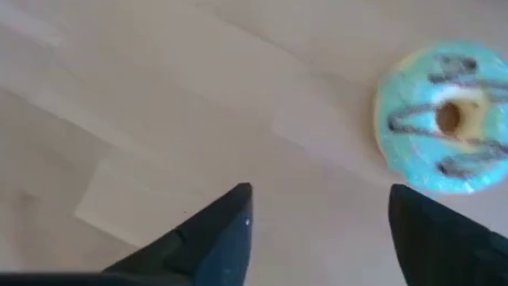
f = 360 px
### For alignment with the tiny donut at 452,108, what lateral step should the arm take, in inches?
right by 2.9 in

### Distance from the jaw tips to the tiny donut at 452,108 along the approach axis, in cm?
about 8.5 cm

